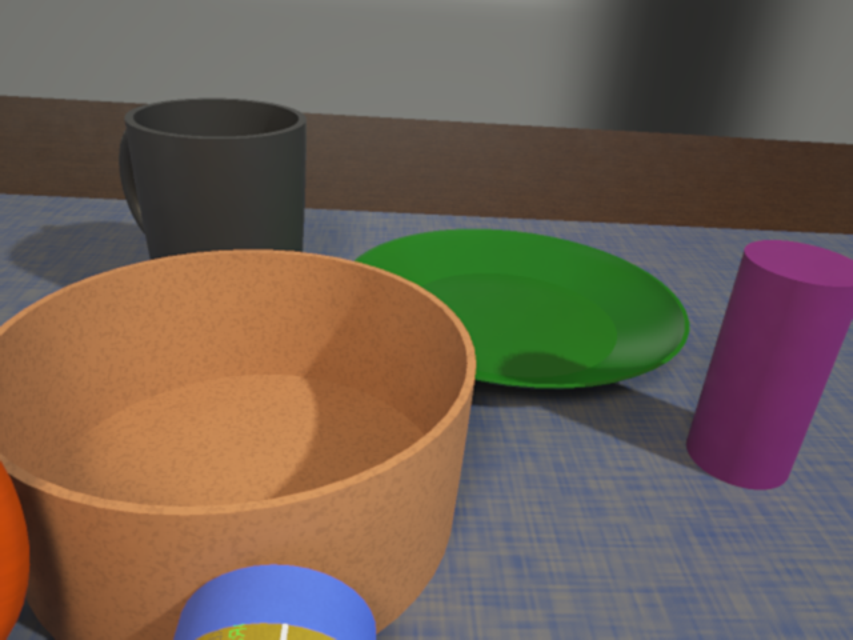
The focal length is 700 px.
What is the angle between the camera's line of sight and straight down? About 62°
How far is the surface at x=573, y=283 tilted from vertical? About 68°
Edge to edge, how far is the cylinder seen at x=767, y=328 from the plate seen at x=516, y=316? About 2.3 cm
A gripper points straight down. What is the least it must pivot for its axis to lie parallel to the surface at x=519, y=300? About 90°
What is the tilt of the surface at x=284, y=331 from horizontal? About 88°
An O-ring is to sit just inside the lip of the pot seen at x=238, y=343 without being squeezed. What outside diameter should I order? About 13.6 cm
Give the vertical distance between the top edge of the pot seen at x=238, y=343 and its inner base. About 5.4 cm
